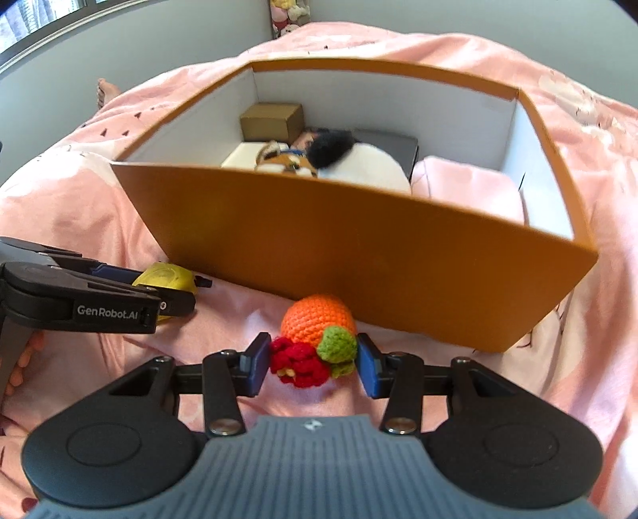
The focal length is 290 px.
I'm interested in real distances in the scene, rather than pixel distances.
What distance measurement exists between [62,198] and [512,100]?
44.2cm

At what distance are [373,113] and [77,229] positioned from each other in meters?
0.319

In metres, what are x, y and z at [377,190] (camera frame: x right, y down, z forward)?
(0.025, -0.031, 0.115)

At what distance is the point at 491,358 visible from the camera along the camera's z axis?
184 mm

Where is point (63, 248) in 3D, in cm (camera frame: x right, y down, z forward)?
(-21.6, -1.8, 19.0)

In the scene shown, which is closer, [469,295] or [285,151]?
[469,295]

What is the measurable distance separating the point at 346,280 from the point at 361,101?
21.7 cm

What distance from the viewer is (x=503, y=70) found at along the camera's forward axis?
1.133 ft

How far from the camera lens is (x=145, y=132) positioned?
0.188 metres

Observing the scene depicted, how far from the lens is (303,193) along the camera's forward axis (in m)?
0.130

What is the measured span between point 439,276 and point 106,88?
0.734 m

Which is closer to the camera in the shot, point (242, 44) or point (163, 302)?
point (163, 302)

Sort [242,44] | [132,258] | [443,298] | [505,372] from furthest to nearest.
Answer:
[242,44] → [132,258] → [505,372] → [443,298]

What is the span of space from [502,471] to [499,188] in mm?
216

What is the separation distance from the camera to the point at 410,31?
1387mm

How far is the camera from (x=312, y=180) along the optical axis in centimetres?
12.3

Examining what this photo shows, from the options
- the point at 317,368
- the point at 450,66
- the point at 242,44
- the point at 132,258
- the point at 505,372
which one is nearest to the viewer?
the point at 317,368

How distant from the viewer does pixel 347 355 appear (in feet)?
0.406

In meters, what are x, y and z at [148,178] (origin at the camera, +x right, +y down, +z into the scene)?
(-0.105, -0.057, 0.163)

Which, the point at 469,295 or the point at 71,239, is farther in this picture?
the point at 71,239

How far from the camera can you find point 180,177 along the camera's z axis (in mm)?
151

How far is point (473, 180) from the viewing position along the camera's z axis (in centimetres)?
19.9
